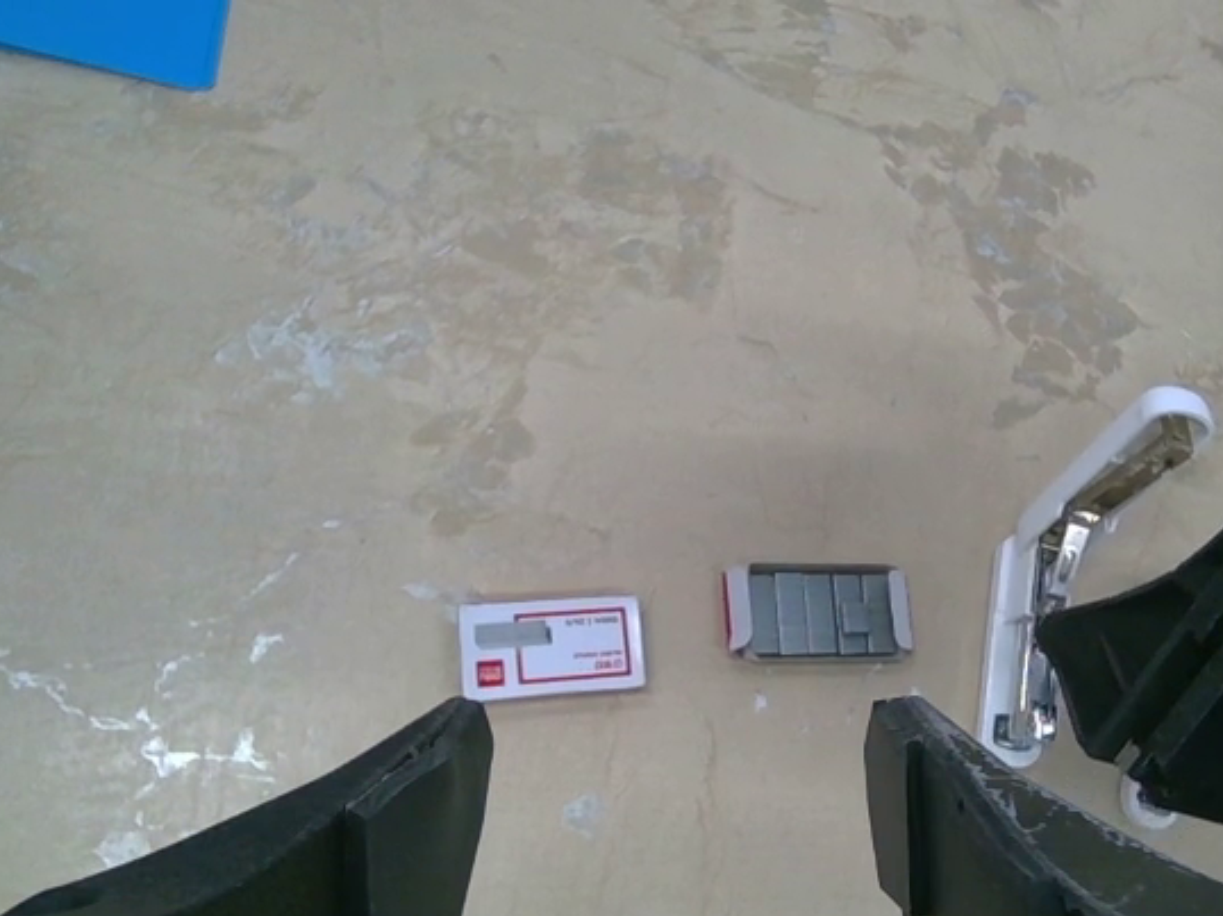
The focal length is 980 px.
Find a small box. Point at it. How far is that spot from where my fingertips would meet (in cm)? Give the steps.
Where the fingertips would meet: at (690, 720), depth: about 14.8 cm
Small box: at (544, 646), depth: about 37.1 cm
Ahead = object depth - fingertip depth = 37.1 - 14.8 = 22.3 cm
Right of the fingertips: about -6.7 cm
Down from the fingertips: about 1.0 cm
Straight-line distance = sqrt(ahead^2 + right^2 + down^2) = sqrt(22.3^2 + (-6.7)^2 + 1.0^2) = 23.3 cm
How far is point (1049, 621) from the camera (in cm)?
36.0
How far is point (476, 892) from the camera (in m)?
0.357
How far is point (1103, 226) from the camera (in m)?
0.527
